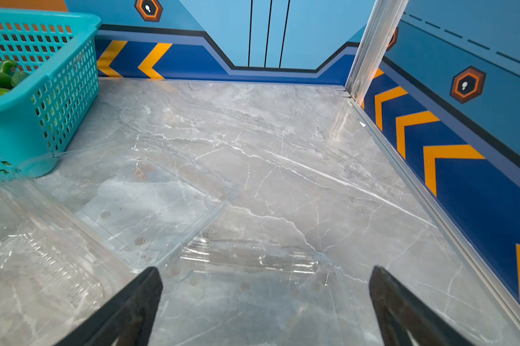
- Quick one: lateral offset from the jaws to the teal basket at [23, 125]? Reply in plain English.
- Laterally, the teal basket lies away from the gripper tips by 22.8 cm to the left.
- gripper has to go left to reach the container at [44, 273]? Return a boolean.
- True
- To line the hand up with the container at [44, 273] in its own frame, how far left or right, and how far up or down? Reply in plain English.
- The in-plane displacement from the gripper axis to the container at [44, 273] amounts to 18.9 cm to the left and 7.7 cm down.
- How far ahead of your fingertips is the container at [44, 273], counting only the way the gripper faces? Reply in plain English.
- Measured along the approach axis, the fingertips are short of the container at [44, 273] by 5.7 cm.
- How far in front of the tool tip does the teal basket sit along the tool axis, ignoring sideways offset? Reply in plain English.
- To be level with the teal basket, the gripper must still advance 12.6 cm.
